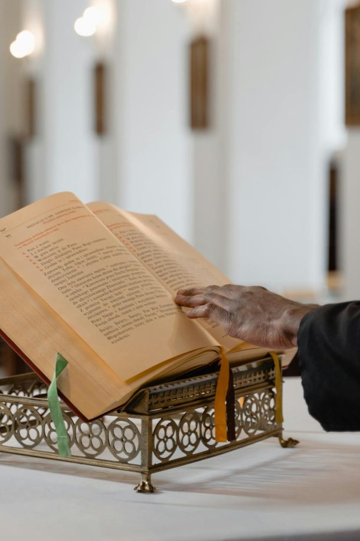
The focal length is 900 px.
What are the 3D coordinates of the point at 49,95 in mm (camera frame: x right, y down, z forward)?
(-1776, -2377, 12175)

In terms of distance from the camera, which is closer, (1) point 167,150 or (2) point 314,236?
(2) point 314,236

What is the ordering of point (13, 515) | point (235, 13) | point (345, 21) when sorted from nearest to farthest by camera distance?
point (13, 515) < point (345, 21) < point (235, 13)

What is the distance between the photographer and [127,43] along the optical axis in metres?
9.38

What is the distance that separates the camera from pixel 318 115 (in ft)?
25.2

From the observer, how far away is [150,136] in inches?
379

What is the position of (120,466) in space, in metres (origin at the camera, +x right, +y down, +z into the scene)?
(-0.09, 0.28, 1.29)

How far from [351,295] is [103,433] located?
4.27 meters

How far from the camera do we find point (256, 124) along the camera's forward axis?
295 inches

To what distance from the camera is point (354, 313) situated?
1.20m

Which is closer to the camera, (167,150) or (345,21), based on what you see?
(345,21)

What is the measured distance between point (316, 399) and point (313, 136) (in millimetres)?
6642

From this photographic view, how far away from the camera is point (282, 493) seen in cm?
125

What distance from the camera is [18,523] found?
3.62 feet

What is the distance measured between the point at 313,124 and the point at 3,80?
7.24 meters

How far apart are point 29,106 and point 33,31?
1.03 metres

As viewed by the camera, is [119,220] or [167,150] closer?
[119,220]

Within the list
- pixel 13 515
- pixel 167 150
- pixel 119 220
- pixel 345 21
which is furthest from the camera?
pixel 167 150

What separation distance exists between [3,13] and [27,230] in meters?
12.8

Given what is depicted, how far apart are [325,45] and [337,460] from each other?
40.7ft

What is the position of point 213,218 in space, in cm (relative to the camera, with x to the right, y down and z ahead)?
(29, -45, 777)

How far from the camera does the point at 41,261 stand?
53.1 inches

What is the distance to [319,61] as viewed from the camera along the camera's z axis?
765 centimetres
